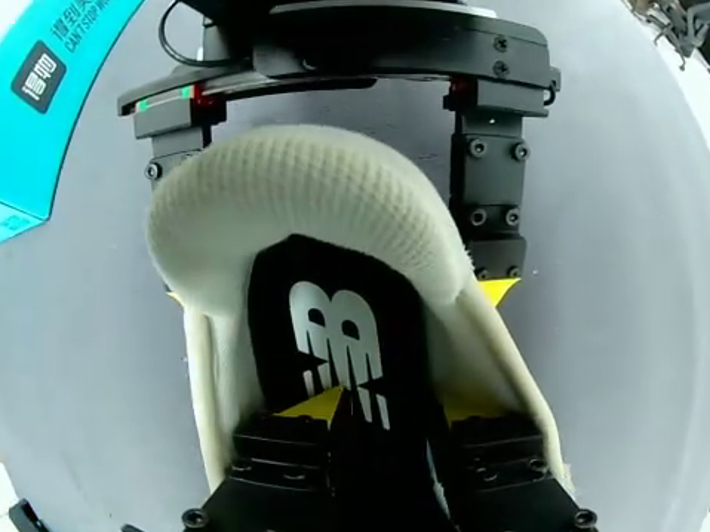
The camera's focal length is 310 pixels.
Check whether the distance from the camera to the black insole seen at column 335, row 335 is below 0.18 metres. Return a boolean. true
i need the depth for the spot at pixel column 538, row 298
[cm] 14.4 centimetres
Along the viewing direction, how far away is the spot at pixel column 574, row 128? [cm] 15.9 centimetres
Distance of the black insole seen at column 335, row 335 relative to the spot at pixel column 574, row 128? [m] 0.201 metres
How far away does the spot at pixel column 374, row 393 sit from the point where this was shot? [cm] 10.6 centimetres
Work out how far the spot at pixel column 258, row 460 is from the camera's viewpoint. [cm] 6.6 centimetres
